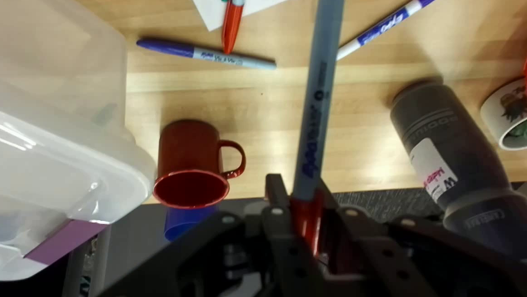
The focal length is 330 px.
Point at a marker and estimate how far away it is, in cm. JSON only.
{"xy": [166, 47], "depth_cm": 32.7}
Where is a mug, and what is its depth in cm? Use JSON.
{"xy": [192, 186], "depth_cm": 43.6}
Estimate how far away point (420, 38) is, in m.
0.36
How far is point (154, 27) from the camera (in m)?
0.32
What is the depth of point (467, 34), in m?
0.36
